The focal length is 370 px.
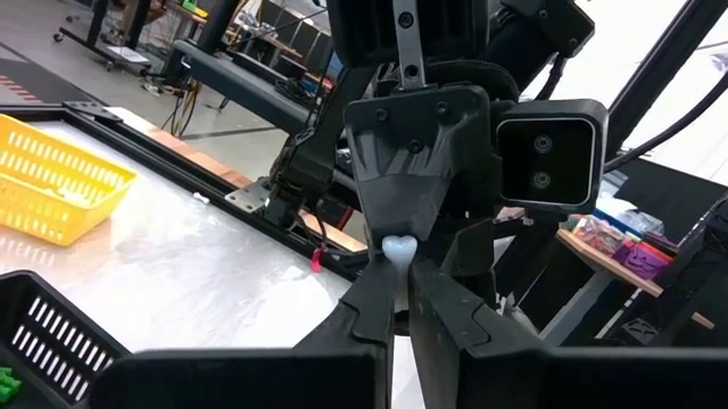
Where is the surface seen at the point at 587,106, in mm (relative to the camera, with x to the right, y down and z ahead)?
(102, -47, 168)

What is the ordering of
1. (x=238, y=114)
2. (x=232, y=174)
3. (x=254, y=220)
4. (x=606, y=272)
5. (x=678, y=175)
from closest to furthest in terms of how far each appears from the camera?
(x=254, y=220) < (x=232, y=174) < (x=606, y=272) < (x=678, y=175) < (x=238, y=114)

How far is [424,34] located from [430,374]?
13.7 cm

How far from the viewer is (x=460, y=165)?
0.503 feet

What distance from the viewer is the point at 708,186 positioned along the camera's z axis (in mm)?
2288

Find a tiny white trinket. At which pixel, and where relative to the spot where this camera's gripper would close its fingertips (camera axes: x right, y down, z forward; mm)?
(396, 247), offset (-2, -8, -6)

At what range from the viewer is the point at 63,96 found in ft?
8.51

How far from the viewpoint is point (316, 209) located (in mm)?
622

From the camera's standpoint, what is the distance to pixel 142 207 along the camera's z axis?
479mm

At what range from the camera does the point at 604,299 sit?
1.97 meters

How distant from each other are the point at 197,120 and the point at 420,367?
12.824 feet

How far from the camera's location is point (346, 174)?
0.92 metres

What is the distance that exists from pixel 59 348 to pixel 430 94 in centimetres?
28.4

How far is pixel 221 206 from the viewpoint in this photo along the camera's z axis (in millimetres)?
580

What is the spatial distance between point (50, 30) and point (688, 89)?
6.03 meters

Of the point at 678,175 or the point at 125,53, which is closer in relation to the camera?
the point at 678,175

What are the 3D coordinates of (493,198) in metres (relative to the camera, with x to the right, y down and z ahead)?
(0.064, -0.005, 0.186)

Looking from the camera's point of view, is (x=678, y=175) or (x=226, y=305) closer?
(x=226, y=305)
